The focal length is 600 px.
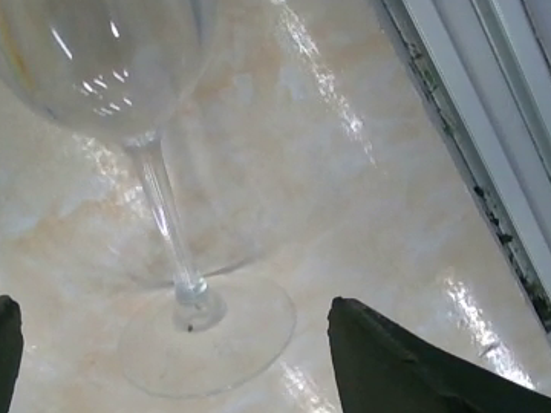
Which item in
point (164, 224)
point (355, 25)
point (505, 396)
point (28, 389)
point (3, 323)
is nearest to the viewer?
point (505, 396)

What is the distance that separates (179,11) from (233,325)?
0.135m

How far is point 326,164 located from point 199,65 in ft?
0.207

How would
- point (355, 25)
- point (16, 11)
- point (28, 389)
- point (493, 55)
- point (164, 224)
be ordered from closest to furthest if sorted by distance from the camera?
point (16, 11), point (355, 25), point (164, 224), point (28, 389), point (493, 55)

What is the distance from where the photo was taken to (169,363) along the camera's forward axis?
270mm

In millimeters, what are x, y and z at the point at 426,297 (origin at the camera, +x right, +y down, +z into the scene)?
(66, 41, 276)

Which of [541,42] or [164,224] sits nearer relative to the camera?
[164,224]

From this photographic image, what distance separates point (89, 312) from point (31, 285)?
2.8cm

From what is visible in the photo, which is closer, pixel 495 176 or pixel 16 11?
pixel 16 11

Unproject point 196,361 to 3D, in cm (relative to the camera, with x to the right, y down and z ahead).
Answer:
(-3.6, 7.1, 27.2)

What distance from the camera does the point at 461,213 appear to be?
25.9cm

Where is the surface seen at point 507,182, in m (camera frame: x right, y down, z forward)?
(0.101, -0.010, 0.279)

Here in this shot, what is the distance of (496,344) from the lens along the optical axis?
0.966 feet

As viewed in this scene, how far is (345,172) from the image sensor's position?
0.242m

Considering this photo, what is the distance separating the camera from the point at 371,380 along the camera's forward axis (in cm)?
12.1

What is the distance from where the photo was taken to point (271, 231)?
0.248m

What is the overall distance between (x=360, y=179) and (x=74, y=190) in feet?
0.370

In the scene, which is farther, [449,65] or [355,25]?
[449,65]

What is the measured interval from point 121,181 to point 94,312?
0.209ft

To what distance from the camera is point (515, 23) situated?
0.280 meters

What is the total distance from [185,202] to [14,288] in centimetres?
8.2

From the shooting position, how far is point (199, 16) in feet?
0.681

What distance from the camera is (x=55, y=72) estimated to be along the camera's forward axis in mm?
206
